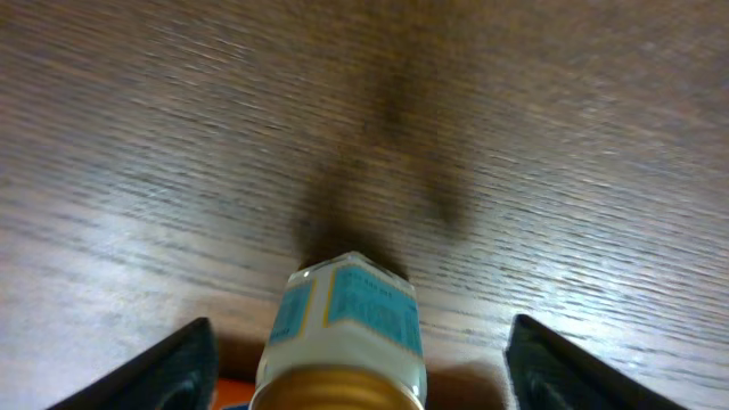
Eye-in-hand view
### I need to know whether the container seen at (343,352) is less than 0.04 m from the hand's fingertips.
yep

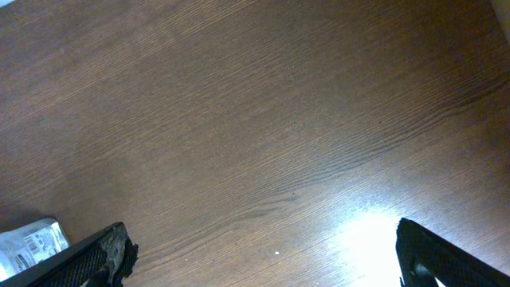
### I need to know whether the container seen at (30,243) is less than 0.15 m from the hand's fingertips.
nope

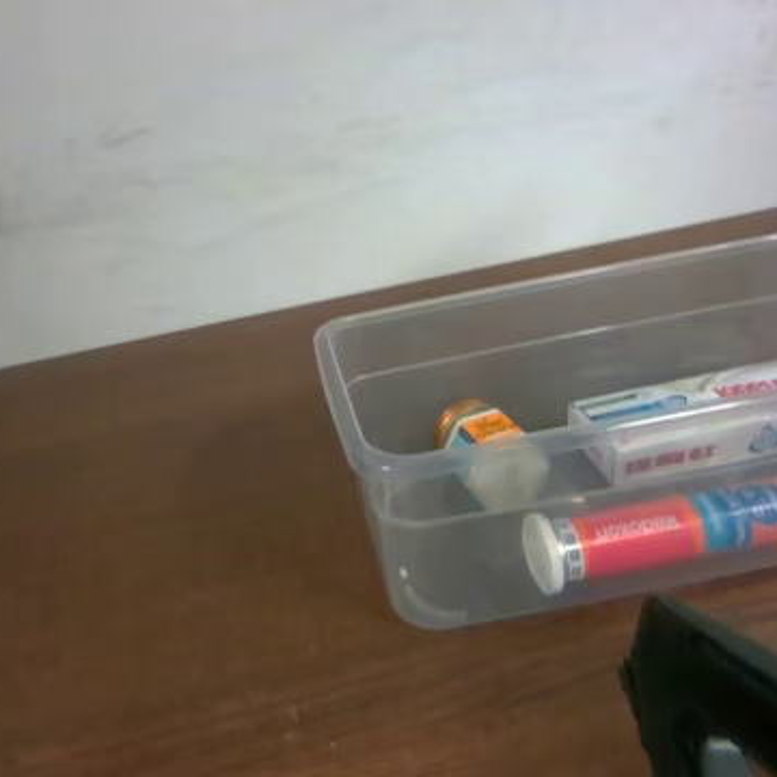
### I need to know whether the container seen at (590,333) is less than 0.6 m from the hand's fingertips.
yep

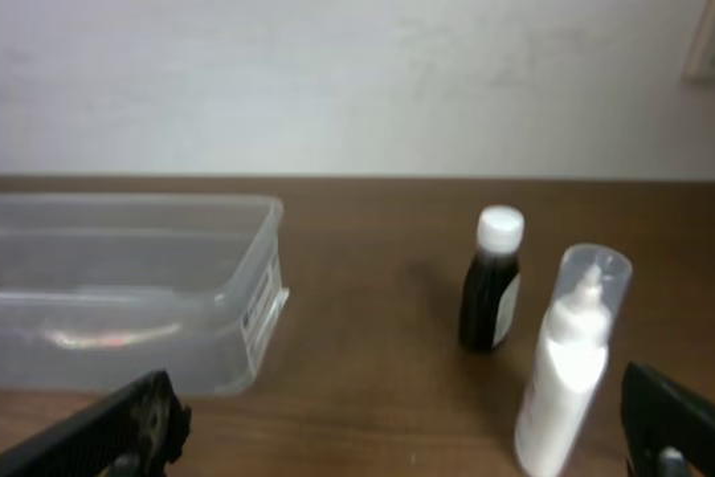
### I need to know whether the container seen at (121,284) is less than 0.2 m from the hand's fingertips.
nope

